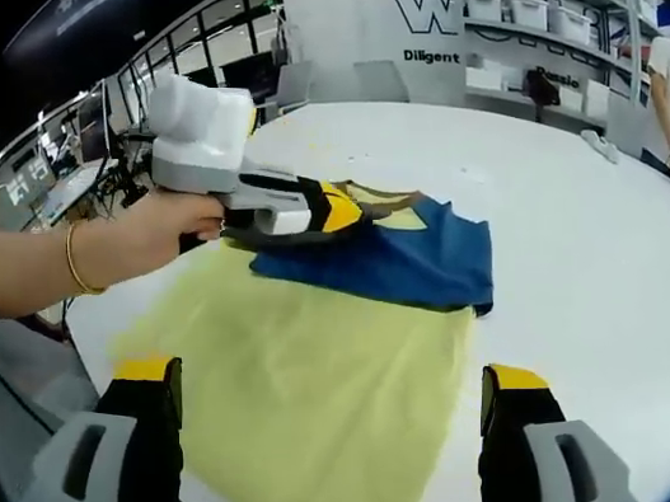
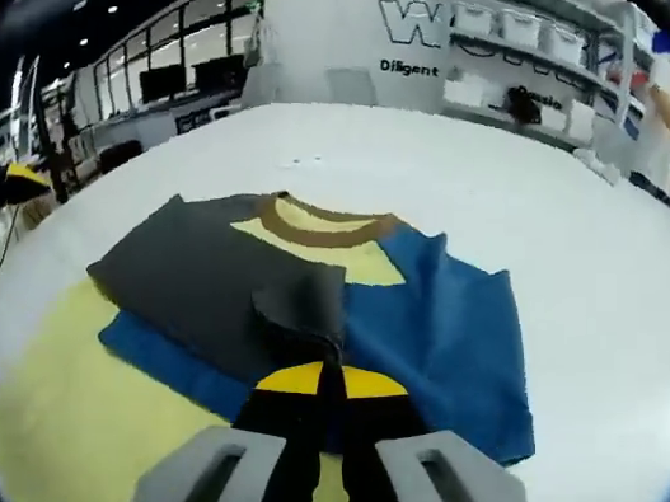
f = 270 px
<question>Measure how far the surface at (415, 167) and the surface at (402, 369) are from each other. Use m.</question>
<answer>A straight line from the surface at (415, 167) to the surface at (402, 369) would be 0.312 m long.</answer>
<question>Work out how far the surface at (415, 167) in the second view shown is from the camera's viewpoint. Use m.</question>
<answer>The camera is separated from the surface at (415, 167) in the second view shown by 0.367 m.</answer>
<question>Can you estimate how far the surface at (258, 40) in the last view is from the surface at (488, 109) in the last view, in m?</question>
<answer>Straight-line distance, the surface at (488, 109) in the last view to the surface at (258, 40) in the last view: 1.988 m.</answer>
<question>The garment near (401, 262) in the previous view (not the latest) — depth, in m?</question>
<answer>The garment near (401, 262) in the previous view (not the latest) is at a depth of 0.290 m.</answer>
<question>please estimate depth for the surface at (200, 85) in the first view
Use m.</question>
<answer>The surface at (200, 85) in the first view sits 0.128 m from the camera.</answer>
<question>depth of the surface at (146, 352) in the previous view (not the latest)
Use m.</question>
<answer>The picture puts the surface at (146, 352) in the previous view (not the latest) at a depth of 0.235 m.</answer>
